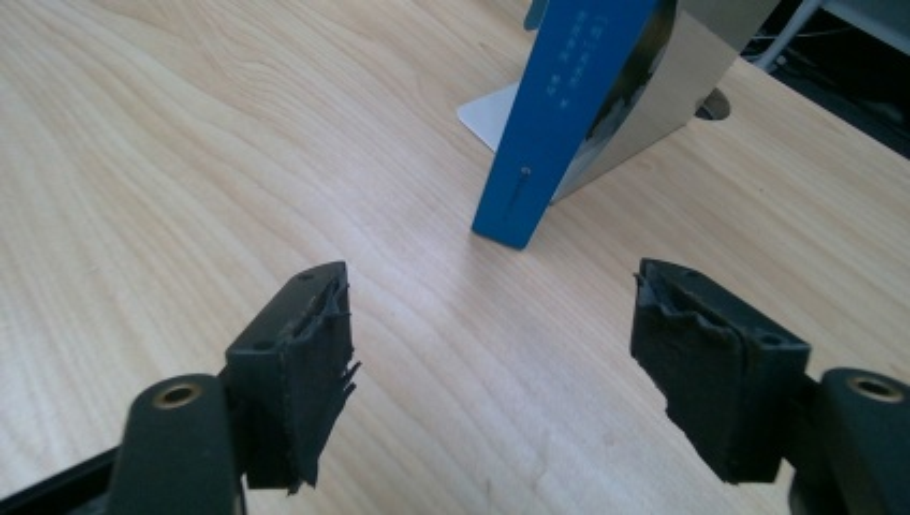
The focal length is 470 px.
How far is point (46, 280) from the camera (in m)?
0.180
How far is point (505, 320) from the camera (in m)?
0.206
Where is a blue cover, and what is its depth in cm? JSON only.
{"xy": [593, 28], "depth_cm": 13.6}
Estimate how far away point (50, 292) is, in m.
0.177
